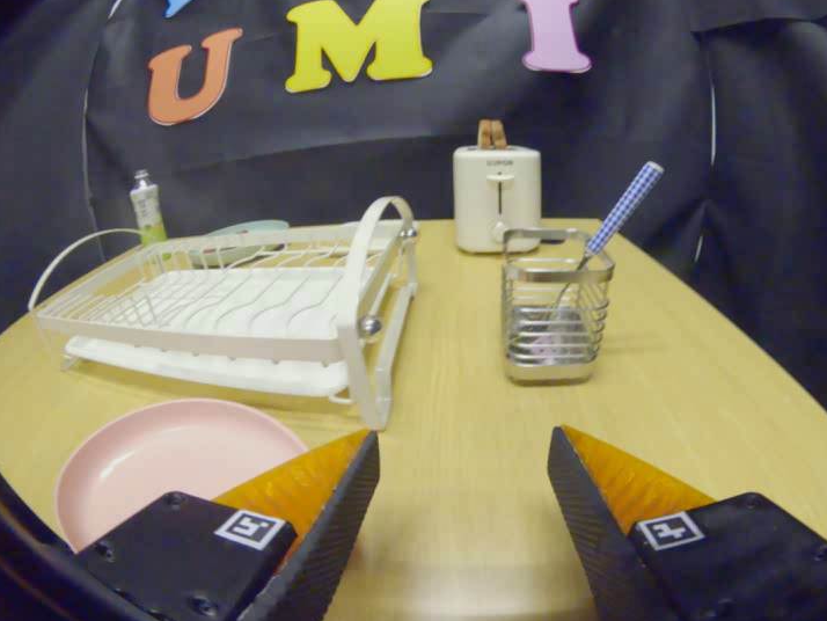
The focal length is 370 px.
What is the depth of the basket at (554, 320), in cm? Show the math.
True size ≈ 7.3 cm
Opposite edges: (501, 305), (607, 309)
Size in the image = √((607 - 501)² + (309 - 305)²) = 106 px
Distance from the camera = focal length · true size / size in the image = 370 · 7.3 / 106 = 25.5 cm
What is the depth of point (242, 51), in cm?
57.6
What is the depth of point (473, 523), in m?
0.153
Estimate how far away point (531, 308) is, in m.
0.257
